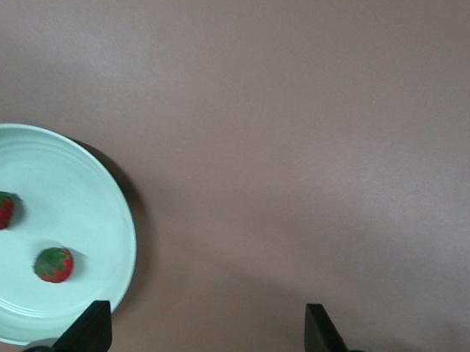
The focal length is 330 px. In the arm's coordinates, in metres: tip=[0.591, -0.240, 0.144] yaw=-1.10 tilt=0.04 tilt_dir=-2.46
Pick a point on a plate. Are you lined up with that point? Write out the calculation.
Plate: pixel (119, 236)
Where the gripper would land: (217, 243)
Error right in the picture ≈ -0.089 m
Error up in the picture ≈ 0.010 m
Picture right, in the arm's axes = (cos(yaw), sin(yaw)) = (cos(-1.10), sin(-1.10)) = (0.454, -0.891)
Picture up, in the arm's axes = (-sin(yaw), cos(yaw)) = (0.891, 0.454)
Move = error right × picture right + error up × picture up = -0.089 × (0.454, -0.891) + 0.010 × (0.891, 0.454) = (-0.031, 0.084) m
Goal = tip + move = (0.591, -0.240) + (-0.031, 0.084) = (0.560, -0.156) m
Distance to move = √((-0.031)² + 0.084²) = 0.090 m
Lined up (within 0.02 m)? 0.090 ≥ 0.02, so no
